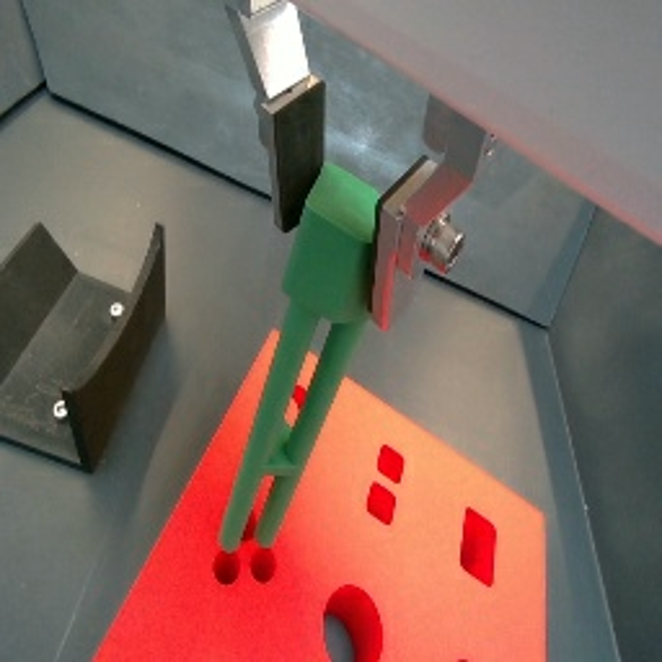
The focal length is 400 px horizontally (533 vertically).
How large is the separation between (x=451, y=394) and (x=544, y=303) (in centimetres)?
18.5

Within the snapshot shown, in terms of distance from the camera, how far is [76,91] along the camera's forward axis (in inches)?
17.74

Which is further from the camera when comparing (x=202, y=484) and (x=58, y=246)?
(x=58, y=246)

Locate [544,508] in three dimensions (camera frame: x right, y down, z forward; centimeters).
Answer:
(20.1, 12.1, 36.4)

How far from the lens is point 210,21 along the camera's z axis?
0.457 m

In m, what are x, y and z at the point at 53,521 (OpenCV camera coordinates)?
(-0.171, 0.090, 0.253)

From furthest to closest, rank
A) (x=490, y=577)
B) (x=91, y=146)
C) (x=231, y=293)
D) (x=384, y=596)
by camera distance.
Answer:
1. (x=91, y=146)
2. (x=231, y=293)
3. (x=490, y=577)
4. (x=384, y=596)

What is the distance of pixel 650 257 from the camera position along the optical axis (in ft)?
1.347

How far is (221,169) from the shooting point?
461mm

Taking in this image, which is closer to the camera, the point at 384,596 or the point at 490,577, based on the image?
the point at 384,596

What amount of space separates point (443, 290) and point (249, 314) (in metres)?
0.235

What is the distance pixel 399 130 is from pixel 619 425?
325 millimetres

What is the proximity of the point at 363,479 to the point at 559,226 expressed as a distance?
385 millimetres

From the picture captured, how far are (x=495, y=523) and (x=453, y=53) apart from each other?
10.82 inches

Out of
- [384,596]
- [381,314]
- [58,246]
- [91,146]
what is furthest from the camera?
[91,146]

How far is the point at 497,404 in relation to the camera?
0.412 m

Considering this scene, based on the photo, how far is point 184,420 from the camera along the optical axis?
1.018 ft

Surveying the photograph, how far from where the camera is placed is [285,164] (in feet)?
0.444

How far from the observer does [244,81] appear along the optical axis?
461mm

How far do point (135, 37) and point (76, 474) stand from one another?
37.4cm

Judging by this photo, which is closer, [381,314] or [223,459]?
[381,314]

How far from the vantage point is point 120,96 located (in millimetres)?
453

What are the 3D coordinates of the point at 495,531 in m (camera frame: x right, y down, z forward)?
(0.120, 0.105, 0.280)
